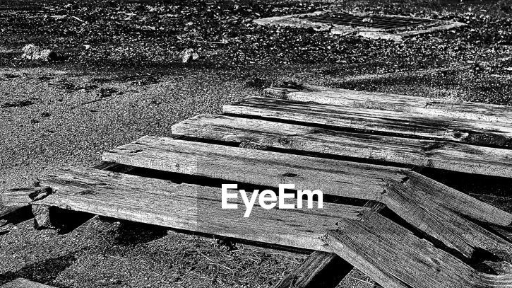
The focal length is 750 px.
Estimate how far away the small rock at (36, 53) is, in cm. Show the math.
Edges: (21, 51), (56, 56)
True size ≈ 27.4 cm
Apparent size = √((56 − 21)² + (56 − 51)²) = 35 px
Distance from the camera = focal length × true size ÷ apparent size = 750 × 27.4 ÷ 35 = 587.1 cm
